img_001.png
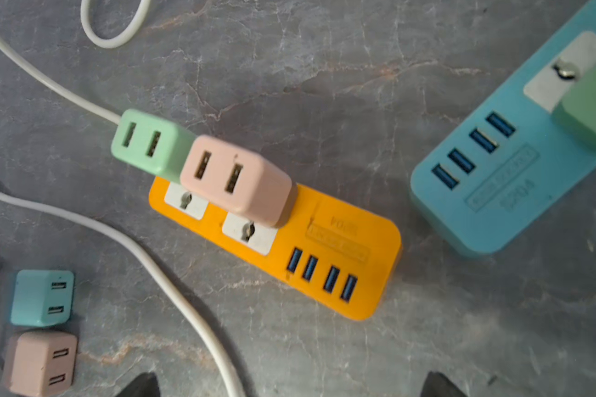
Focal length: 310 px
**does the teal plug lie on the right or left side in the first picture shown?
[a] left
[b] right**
[a]

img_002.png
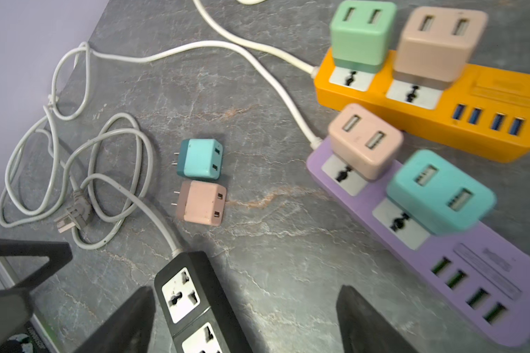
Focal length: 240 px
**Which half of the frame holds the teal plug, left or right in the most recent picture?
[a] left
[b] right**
[b]

